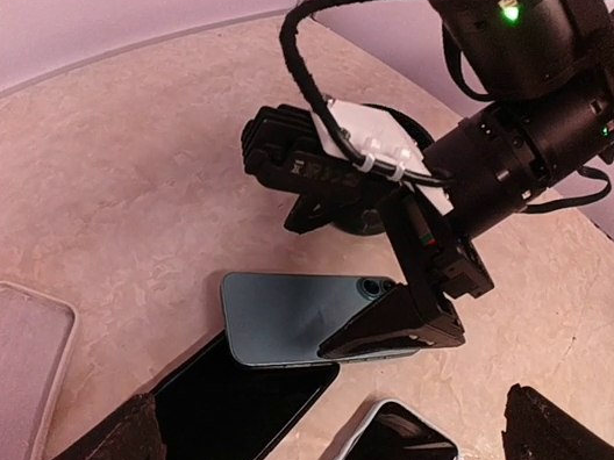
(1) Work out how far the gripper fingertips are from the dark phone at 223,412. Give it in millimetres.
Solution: 158 millimetres
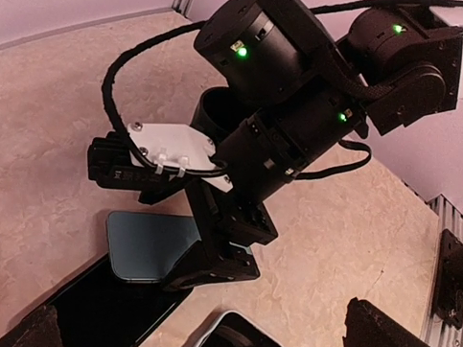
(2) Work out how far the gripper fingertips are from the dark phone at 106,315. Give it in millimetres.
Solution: 184 millimetres
